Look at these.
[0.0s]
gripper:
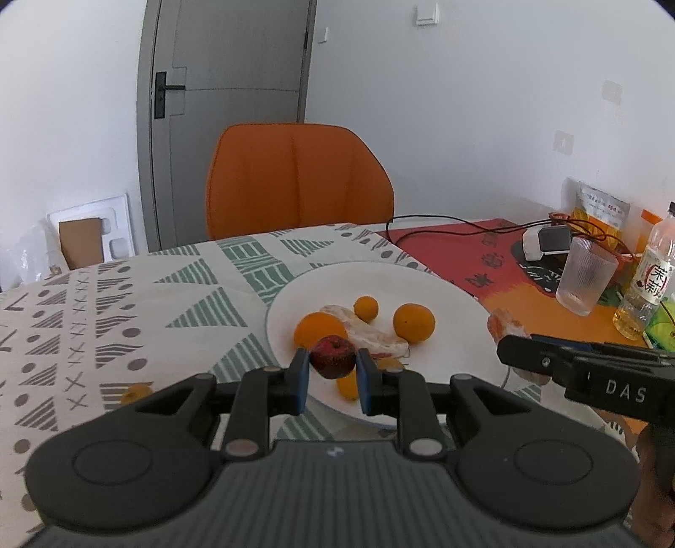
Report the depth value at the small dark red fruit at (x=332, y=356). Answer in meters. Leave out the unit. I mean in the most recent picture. 0.133
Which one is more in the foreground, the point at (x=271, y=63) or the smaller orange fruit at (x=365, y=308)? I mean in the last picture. smaller orange fruit at (x=365, y=308)
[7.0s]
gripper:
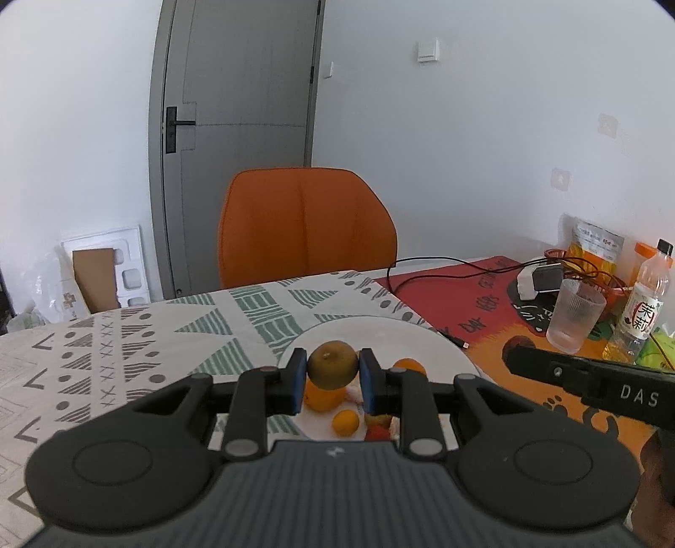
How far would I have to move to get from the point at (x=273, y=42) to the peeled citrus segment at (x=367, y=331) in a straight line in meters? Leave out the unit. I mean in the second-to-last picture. 1.637
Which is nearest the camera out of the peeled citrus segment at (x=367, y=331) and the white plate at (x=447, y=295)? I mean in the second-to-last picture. peeled citrus segment
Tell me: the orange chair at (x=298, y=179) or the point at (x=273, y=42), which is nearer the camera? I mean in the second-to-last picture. orange chair at (x=298, y=179)
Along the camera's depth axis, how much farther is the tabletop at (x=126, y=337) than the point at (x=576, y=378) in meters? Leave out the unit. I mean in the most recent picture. 0.226
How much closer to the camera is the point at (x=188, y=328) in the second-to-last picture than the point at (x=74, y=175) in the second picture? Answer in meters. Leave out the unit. 0.792
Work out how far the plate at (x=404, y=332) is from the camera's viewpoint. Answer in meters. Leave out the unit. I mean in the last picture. 0.365
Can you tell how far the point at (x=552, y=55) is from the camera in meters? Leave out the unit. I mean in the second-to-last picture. 0.484
